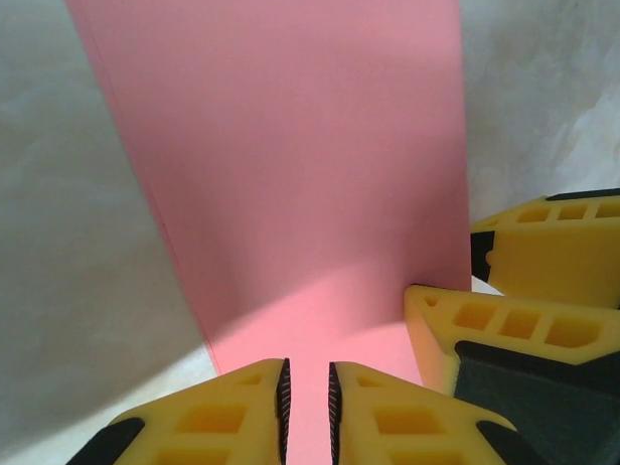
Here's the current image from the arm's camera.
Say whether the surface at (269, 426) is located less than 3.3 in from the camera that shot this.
Yes.
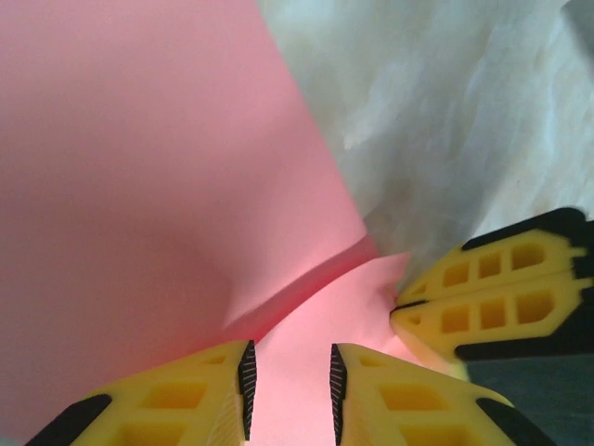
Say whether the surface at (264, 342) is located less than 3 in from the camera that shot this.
No.
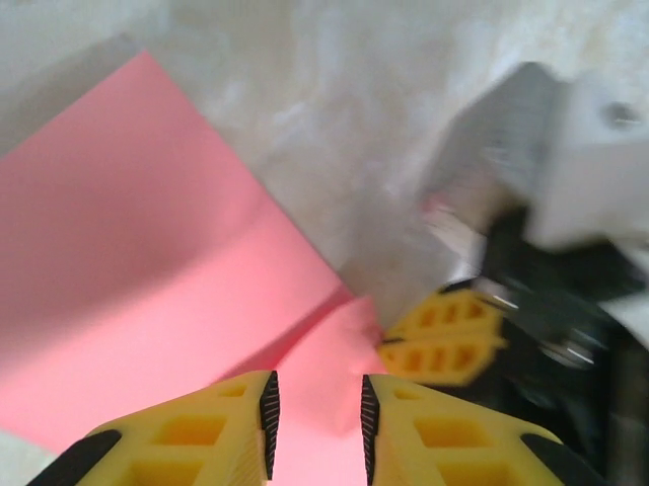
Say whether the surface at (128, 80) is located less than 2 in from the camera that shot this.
No.
